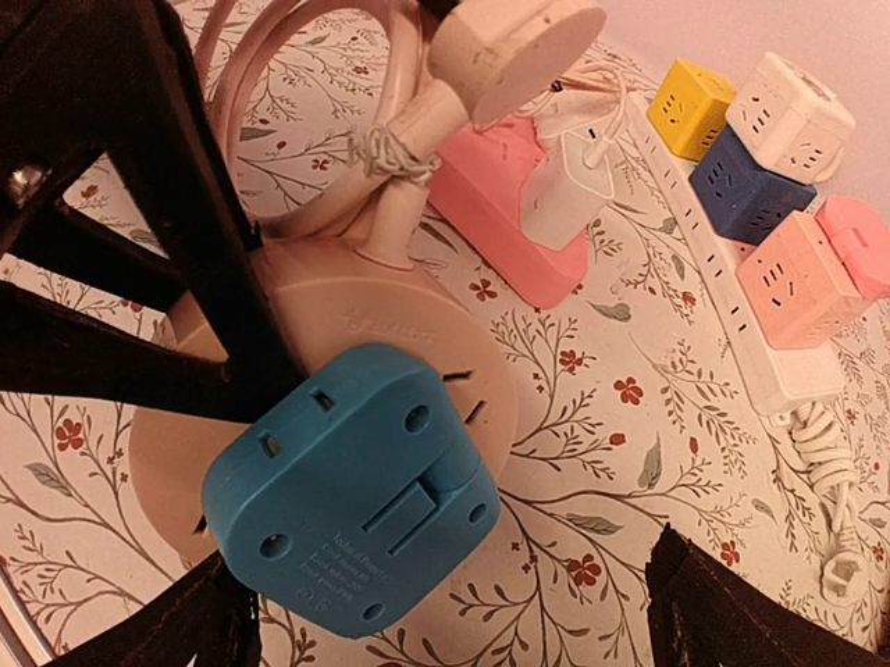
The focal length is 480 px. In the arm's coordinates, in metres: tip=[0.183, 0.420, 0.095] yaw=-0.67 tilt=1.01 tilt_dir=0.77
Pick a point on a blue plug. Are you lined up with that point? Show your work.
Blue plug: at (356, 493)
Going straight down, the gripper lands at: (441, 576)
Error right in the image ≈ -0.021 m
Error up in the image ≈ 0.014 m
Image right, in the arm's axes = (cos(yaw), sin(yaw)) = (cos(-0.67), sin(-0.67)) = (0.784, -0.621)
Image up, in the arm's axes = (-sin(yaw), cos(yaw)) = (0.621, 0.784)
Move = error right * image right + error up * image up = -0.021 * (0.784, -0.621) + 0.014 * (0.621, 0.784) = (-0.008, 0.024) m
New position = tip + move = (0.183, 0.420) + (-0.008, 0.024) = (0.175, 0.444) m
Distance to move = sqrt((-0.008)^2 + 0.024^2) = 0.025 m
Lined up (within 0.02 m)? 0.025 >= 0.02, so no
